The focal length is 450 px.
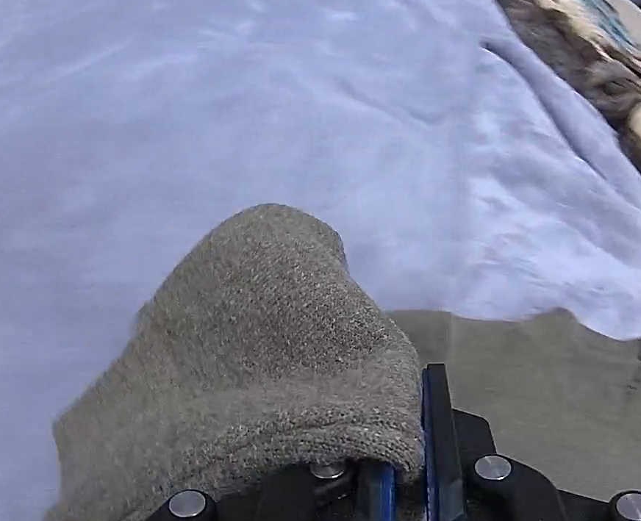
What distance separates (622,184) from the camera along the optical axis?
0.51 meters

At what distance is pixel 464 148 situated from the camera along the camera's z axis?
0.46 m

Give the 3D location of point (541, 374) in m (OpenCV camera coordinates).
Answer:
(0.169, 0.090, 0.316)

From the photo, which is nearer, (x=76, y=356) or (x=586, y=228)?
(x=76, y=356)

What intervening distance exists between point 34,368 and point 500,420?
302 millimetres

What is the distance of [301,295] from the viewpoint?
0.12 meters

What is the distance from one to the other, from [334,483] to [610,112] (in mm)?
744

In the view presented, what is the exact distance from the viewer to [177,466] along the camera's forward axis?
3.66 inches

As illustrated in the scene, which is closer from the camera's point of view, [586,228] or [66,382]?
[66,382]

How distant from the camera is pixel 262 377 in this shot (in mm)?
112

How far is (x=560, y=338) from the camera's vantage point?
0.34 m

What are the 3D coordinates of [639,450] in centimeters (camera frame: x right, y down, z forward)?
(27.3, 17.3, 30.2)

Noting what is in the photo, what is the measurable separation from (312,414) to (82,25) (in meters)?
0.45

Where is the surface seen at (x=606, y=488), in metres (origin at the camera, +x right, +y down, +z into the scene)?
(0.217, 0.185, 0.275)

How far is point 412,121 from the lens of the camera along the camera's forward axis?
0.44 meters

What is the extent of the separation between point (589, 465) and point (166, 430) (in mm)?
326

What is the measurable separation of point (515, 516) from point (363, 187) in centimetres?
32.9

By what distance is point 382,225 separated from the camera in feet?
1.17

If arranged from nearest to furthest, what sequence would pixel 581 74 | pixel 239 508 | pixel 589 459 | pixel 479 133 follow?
pixel 239 508 < pixel 589 459 < pixel 479 133 < pixel 581 74

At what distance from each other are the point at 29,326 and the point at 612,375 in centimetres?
44.2

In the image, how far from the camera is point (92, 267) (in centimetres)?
25.9

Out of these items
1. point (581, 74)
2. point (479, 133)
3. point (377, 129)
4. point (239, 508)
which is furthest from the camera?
point (581, 74)

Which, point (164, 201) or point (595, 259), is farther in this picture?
point (595, 259)
